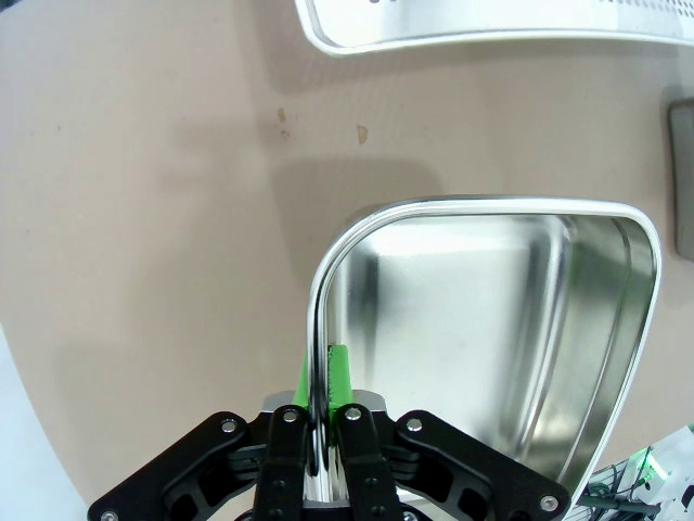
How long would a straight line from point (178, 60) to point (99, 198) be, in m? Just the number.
0.123

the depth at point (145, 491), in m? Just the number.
0.077

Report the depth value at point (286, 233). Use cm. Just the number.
28.3

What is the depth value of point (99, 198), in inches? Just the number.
10.6

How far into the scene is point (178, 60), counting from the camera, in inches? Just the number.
9.7

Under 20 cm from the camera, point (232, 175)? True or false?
false

